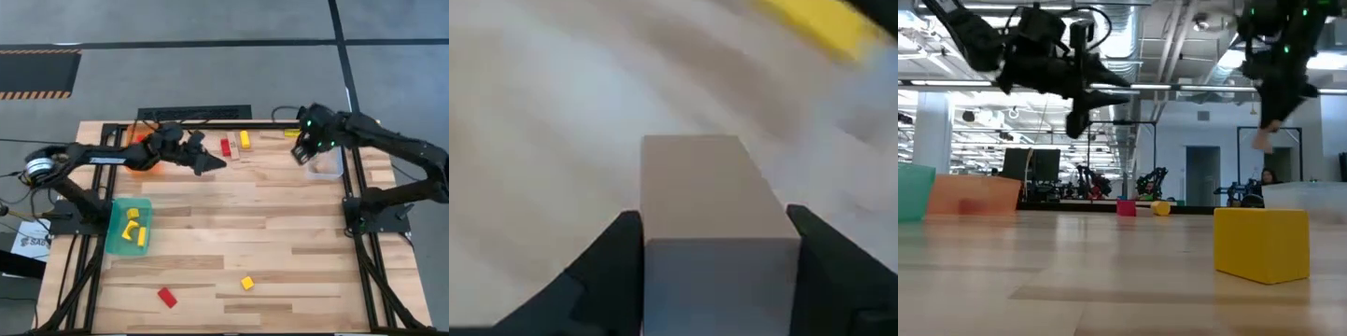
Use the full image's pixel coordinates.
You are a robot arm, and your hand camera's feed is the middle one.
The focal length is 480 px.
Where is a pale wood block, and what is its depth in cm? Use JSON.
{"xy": [711, 210], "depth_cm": 9.6}
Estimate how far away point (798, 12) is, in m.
0.286
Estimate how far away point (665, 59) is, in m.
0.290
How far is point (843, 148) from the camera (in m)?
0.286
